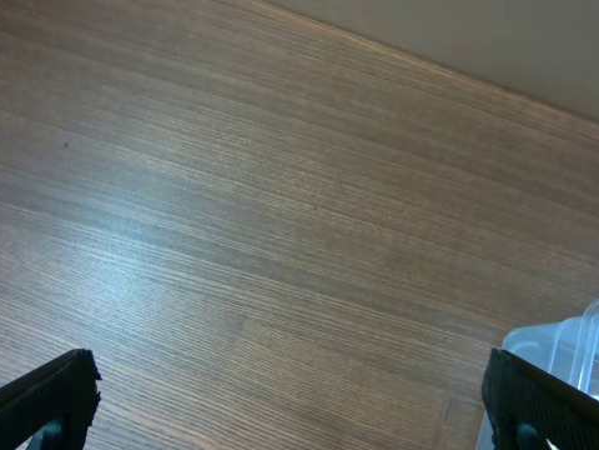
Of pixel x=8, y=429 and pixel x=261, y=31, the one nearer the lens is pixel x=8, y=429.
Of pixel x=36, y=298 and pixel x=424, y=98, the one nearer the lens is pixel x=36, y=298.
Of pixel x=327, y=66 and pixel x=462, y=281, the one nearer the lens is pixel x=462, y=281.
